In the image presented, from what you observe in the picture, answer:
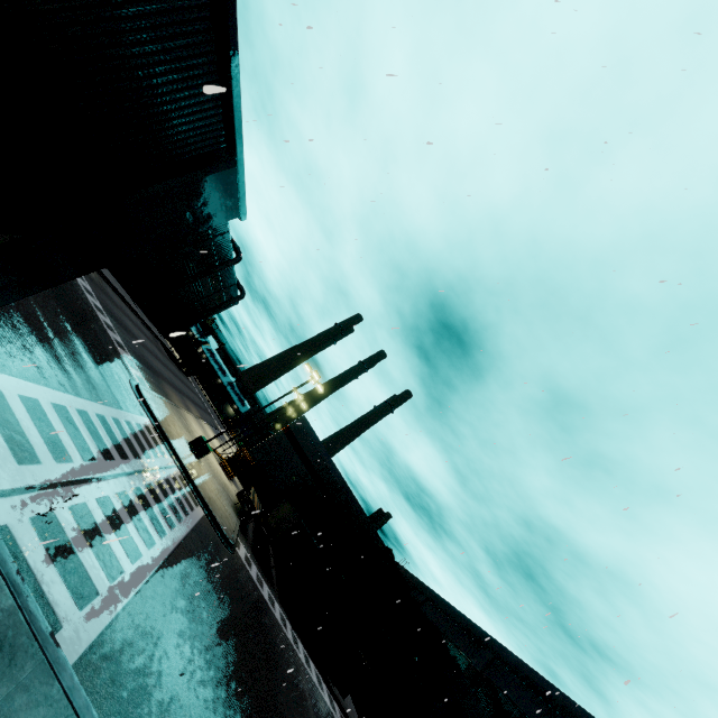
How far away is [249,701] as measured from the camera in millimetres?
10703

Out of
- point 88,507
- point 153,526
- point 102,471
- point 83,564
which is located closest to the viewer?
point 83,564

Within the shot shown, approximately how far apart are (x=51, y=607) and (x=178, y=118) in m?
7.34

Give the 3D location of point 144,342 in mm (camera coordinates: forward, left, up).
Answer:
(36312, 21731, 1645)

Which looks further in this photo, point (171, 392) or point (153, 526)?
point (171, 392)

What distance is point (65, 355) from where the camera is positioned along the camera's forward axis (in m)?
12.9

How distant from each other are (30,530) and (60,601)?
1.33 meters

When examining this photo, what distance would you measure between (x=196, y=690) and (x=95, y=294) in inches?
1037

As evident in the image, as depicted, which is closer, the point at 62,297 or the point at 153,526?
the point at 153,526

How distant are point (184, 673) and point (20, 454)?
239 inches

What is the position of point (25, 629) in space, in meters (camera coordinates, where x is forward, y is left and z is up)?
(4.68, 4.35, -3.53)

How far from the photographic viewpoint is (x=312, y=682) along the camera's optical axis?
20.0 meters

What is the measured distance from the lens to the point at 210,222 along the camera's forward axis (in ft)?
14.9

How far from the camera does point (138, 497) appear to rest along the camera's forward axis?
38.2 feet

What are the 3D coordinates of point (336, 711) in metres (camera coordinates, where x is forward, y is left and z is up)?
(21.50, 1.38, -21.13)

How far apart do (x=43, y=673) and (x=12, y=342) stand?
851 cm

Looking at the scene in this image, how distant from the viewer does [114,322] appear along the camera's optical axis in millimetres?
26734

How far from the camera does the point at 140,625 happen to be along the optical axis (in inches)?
303

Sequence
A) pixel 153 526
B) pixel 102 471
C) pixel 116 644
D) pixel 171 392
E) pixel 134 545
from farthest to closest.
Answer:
pixel 171 392 → pixel 153 526 → pixel 102 471 → pixel 134 545 → pixel 116 644

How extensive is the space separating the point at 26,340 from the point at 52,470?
16.1 ft

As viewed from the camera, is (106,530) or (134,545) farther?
(134,545)

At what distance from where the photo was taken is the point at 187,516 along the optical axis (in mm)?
15695

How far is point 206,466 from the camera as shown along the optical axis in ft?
88.5
